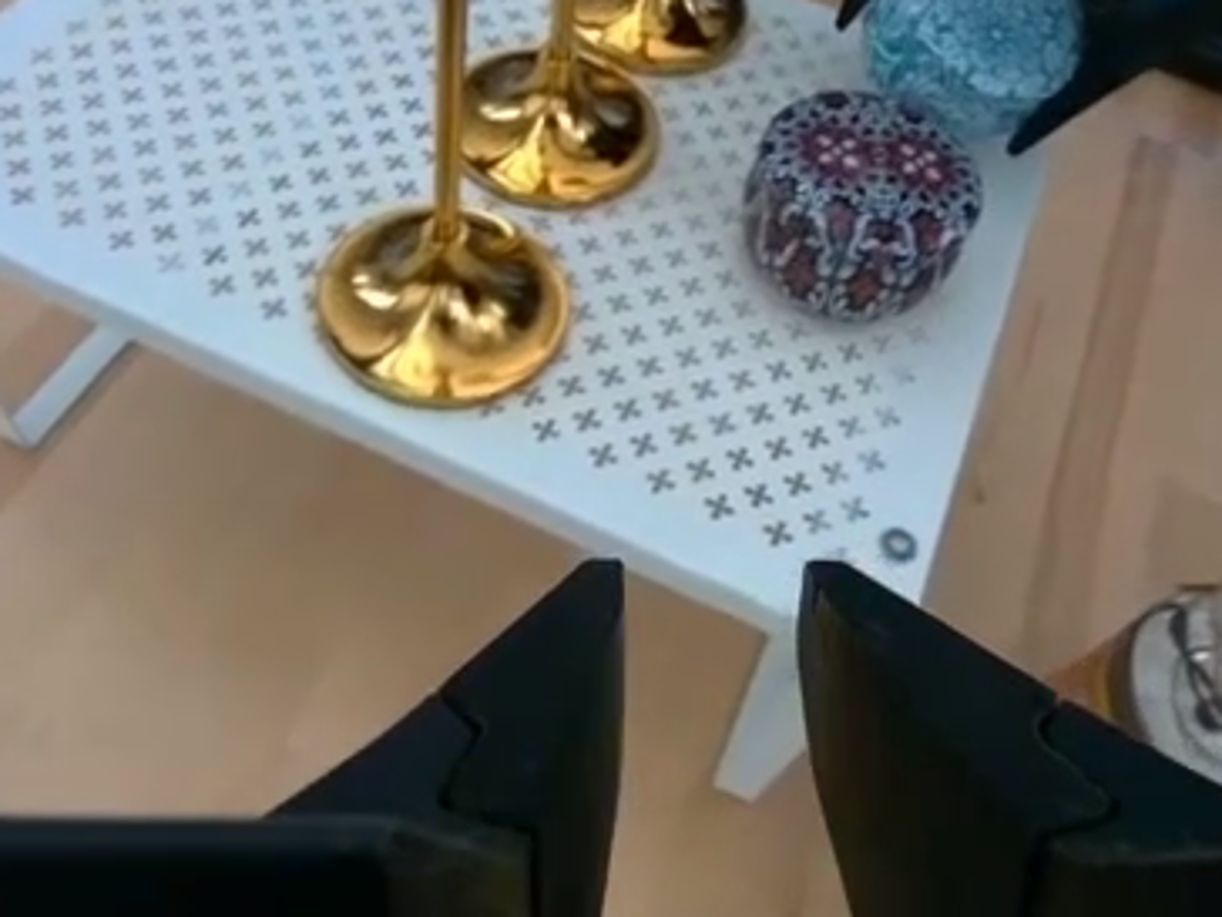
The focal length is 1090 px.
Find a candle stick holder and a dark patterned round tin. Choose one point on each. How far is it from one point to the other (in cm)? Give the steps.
Candle stick holder: at (444, 287), depth ≈ 28.2 cm
Dark patterned round tin: at (861, 183), depth ≈ 28.6 cm
Gap across the image ≈ 11.2 cm
Depth gap = 28.6 − 28.2 = 0.4 cm
Total distance = √(gap across the image² + depth gap²) = √(11.2² + 0.4²) = 11.2 cm
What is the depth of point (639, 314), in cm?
30.7
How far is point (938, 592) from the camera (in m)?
0.45
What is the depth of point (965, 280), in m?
0.33
